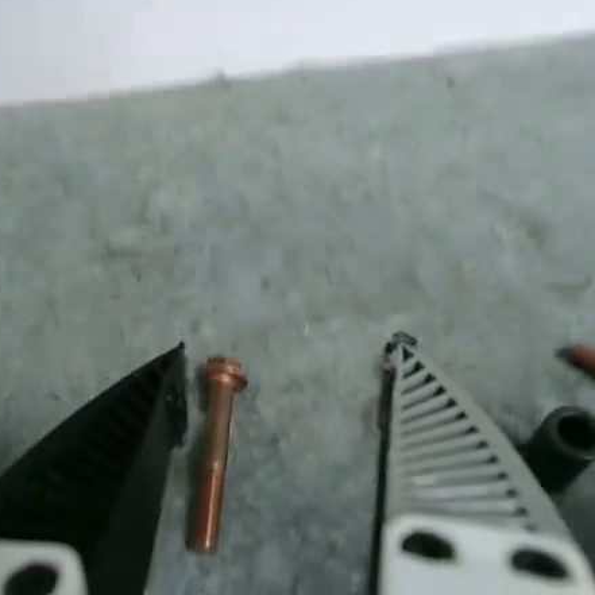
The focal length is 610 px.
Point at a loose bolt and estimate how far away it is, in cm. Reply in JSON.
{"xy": [213, 454], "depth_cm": 21.9}
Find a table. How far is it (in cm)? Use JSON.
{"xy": [325, 217], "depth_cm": 31.5}
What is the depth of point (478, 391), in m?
0.23
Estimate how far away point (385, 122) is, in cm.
36.9
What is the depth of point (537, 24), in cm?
41.2
